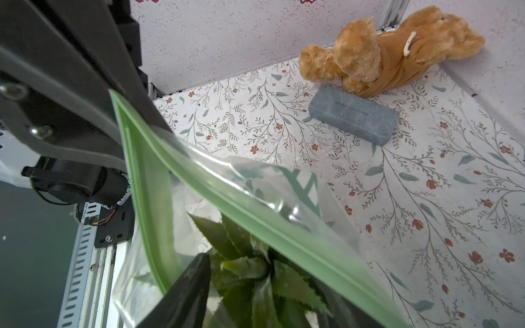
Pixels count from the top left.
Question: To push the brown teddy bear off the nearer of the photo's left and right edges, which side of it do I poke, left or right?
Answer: left

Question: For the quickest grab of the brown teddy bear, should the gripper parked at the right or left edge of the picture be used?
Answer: right

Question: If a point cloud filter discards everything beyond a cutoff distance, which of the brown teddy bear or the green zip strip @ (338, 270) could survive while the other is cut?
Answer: the green zip strip

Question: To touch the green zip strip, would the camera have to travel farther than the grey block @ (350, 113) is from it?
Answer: no

